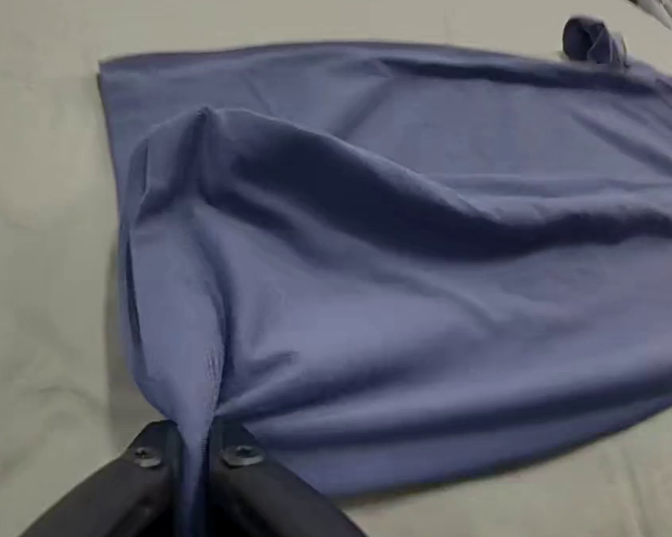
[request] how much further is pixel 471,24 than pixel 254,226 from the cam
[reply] It's 26.8 cm deeper.
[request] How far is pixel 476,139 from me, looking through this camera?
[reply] The camera is 24.3 cm from pixel 476,139.
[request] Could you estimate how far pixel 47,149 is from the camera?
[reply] It's about 20.3 cm away.
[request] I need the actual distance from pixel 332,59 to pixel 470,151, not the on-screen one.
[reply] Somewhere around 12.7 cm.
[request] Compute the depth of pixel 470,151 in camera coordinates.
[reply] 23.1 cm from the camera.
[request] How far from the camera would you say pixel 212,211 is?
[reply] I'd estimate 16.0 cm.
